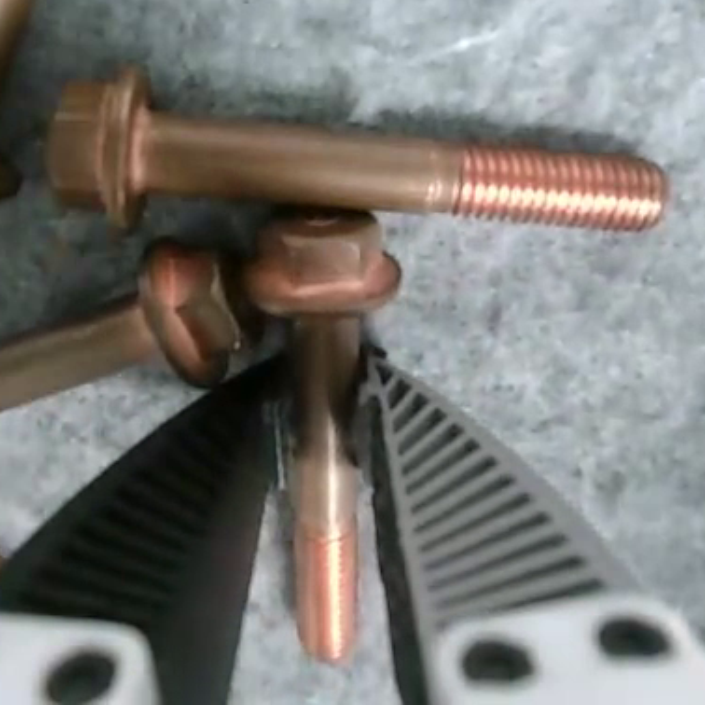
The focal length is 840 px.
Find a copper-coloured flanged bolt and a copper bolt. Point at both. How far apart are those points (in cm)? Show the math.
Copper-coloured flanged bolt: at (116, 150), depth ≈ 9.4 cm
Copper bolt: at (183, 317), depth ≈ 10.6 cm
Gap across the image ≈ 2.0 cm
Depth gap = 10.6 − 9.4 = 1.2 cm
Straight-line distance = √(gap across the image² + depth gap²) = √(2.0² + 1.2²) = 2.3 cm
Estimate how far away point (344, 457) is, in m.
0.118
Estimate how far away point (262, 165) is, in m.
0.098
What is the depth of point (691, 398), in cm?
12.0
